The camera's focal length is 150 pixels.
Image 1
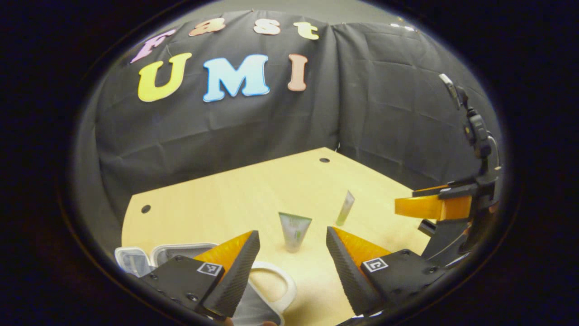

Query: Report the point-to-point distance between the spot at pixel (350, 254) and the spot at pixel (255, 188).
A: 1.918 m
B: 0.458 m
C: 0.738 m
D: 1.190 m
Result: B
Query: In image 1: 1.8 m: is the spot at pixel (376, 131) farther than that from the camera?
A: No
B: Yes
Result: A
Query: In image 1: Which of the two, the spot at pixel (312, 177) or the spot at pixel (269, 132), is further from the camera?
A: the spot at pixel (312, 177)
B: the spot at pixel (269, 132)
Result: B
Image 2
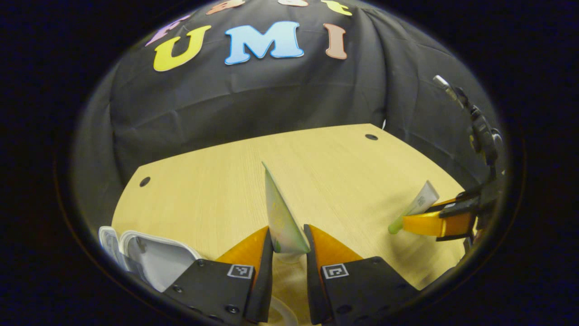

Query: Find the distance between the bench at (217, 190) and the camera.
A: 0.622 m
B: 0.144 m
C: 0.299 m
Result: C
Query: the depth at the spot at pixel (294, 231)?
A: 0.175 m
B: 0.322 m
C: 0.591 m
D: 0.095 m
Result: D
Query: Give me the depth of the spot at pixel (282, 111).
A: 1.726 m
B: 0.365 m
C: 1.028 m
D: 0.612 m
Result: D
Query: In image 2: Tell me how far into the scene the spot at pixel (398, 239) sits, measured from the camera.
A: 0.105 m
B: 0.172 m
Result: B
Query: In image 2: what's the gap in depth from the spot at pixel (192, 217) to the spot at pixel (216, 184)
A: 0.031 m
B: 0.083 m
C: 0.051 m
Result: B
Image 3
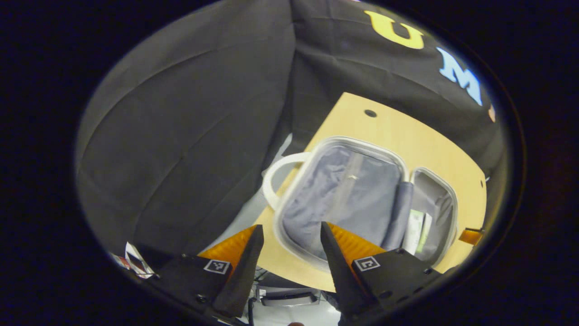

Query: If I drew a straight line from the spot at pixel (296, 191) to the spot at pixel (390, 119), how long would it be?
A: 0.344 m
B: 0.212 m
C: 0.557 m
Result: C
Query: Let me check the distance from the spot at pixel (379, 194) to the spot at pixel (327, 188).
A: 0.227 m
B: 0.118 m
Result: B
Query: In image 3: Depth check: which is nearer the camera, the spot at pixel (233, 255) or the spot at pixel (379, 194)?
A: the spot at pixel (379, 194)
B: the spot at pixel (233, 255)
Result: B
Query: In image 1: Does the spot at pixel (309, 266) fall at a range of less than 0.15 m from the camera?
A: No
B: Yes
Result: A
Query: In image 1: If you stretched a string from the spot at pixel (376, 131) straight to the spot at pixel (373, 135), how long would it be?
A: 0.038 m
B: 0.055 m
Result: A
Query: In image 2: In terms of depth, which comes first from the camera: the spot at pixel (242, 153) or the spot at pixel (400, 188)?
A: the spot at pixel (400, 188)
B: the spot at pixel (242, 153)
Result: A
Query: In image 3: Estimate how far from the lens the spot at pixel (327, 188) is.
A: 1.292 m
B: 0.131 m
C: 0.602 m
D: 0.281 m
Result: D
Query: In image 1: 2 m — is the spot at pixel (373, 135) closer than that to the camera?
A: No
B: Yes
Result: B
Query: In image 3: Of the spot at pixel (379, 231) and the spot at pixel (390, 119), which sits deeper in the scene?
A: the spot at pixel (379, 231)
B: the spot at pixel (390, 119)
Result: B
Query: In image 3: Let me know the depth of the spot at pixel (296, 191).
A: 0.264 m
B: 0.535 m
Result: A
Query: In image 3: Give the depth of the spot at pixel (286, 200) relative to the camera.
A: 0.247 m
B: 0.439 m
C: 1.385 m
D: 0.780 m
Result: A
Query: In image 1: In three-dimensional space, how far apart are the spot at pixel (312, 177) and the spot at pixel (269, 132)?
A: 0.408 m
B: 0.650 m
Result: A
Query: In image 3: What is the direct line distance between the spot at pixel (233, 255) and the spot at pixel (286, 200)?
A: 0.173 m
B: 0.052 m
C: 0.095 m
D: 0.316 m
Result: A
